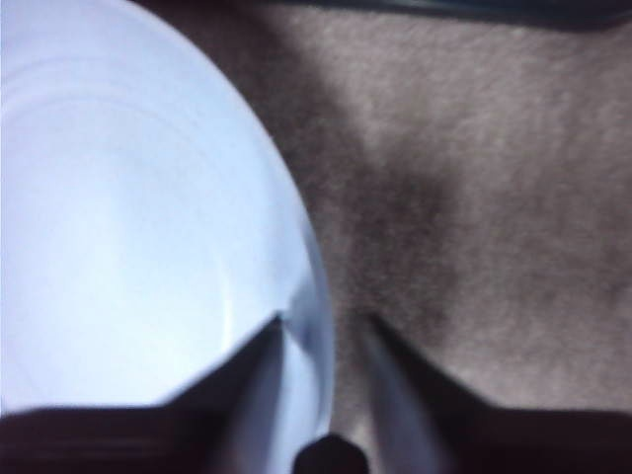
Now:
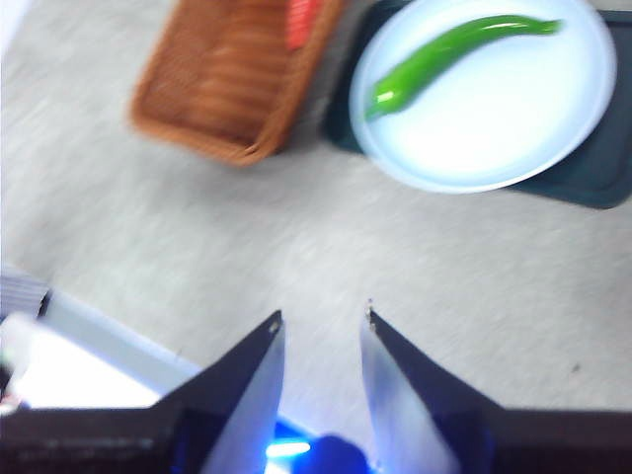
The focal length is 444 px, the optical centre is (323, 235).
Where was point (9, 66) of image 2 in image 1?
out of view
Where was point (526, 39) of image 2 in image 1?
out of view
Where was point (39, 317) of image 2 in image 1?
out of view
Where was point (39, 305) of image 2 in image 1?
out of view
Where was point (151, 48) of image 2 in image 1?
out of view
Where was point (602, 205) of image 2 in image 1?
[603, 22]
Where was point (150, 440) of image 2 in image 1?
on the gripper
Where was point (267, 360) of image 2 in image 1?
on the gripper
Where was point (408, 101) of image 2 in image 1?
out of view
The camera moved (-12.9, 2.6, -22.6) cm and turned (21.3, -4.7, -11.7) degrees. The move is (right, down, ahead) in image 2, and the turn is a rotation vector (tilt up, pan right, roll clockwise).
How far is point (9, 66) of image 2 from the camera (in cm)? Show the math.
In image 1: out of view, so can't triangulate
Depth ~ 70.0 cm
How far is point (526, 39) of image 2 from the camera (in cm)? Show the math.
In image 1: out of view, so can't triangulate
Depth ~ 37.7 cm
